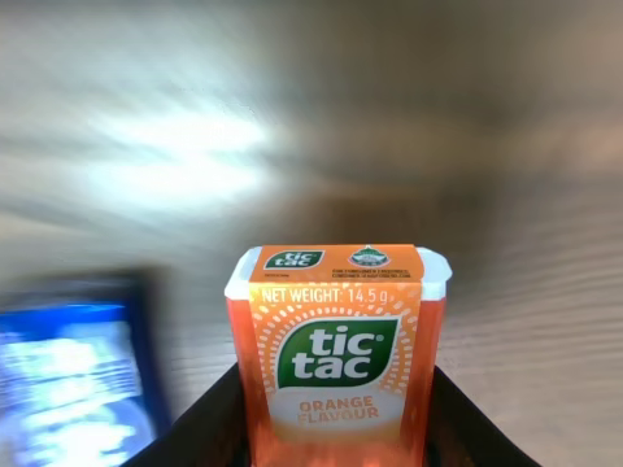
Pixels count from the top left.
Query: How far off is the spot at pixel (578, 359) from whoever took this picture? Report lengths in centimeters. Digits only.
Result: 15.4
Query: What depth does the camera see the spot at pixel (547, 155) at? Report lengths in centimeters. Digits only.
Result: 13.4
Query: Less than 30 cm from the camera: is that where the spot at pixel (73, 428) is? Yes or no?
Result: yes
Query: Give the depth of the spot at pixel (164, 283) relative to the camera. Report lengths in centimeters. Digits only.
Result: 14.1
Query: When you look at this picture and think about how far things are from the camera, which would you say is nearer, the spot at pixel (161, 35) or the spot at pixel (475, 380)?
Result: spot at pixel (161, 35)
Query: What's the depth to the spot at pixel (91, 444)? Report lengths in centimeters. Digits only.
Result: 14.8
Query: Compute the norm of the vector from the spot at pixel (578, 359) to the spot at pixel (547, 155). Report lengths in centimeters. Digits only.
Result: 8.0
